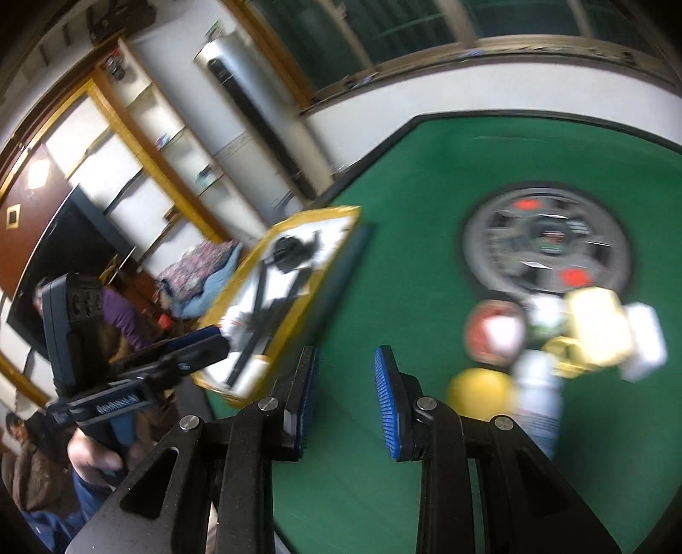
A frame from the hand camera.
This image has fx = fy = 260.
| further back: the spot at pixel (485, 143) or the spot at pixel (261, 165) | the spot at pixel (261, 165) |
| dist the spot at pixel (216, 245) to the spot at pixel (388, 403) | 78.4 in |
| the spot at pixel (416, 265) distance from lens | 11.2 in |
